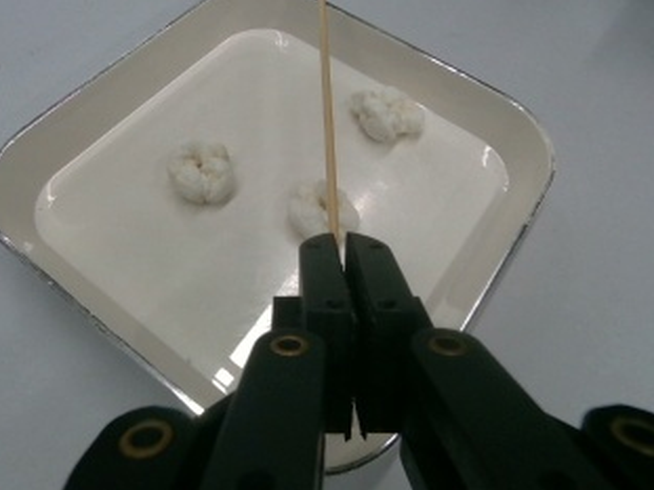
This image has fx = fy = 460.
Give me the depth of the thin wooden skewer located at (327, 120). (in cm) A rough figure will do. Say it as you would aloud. eighteen centimetres
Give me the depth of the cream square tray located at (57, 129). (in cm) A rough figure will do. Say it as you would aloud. fifteen centimetres
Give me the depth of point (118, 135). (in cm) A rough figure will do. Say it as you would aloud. seventeen centimetres
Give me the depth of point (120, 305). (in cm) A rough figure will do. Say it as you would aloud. fourteen centimetres
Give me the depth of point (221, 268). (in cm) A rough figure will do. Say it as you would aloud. fifteen centimetres
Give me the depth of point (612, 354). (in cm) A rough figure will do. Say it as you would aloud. fifteen centimetres
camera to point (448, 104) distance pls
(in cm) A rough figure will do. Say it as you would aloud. eighteen centimetres
